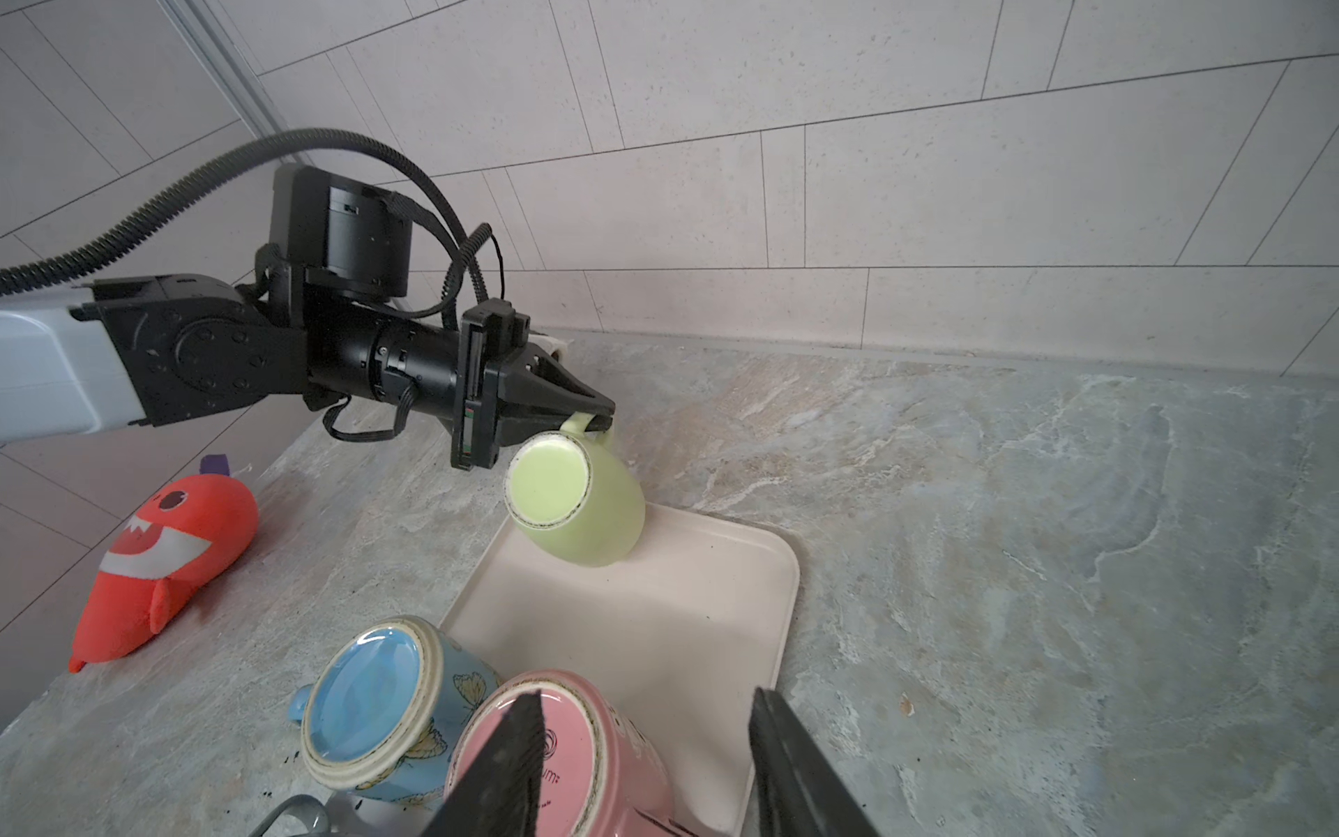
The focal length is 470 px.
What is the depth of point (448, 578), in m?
0.447
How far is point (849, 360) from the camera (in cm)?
49.0
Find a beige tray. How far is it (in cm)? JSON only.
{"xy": [653, 637], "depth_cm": 36.0}
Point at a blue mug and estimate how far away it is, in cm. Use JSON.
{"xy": [371, 696], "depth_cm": 26.1}
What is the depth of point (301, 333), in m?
0.261
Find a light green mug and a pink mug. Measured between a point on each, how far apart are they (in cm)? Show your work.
Light green mug: pixel (579, 499), depth ≈ 30.1 cm
Pink mug: pixel (616, 740), depth ≈ 22.5 cm
Offset in the image plane ≈ 10.3 cm
Depth offset = 30.1 − 22.5 = 7.6 cm
Distance = √(offset in the image plane² + depth offset²) = √(10.3² + 7.6²) = 12.8 cm
